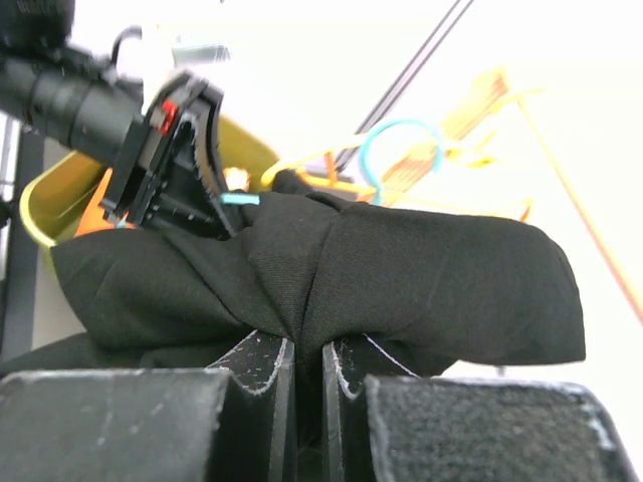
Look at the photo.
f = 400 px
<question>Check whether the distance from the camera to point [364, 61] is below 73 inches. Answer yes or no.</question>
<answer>Yes.</answer>
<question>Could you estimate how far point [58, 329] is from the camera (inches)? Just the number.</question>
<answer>22.6</answer>
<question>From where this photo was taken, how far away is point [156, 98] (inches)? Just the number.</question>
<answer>8.7</answer>
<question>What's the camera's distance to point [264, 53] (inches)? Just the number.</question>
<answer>30.4</answer>
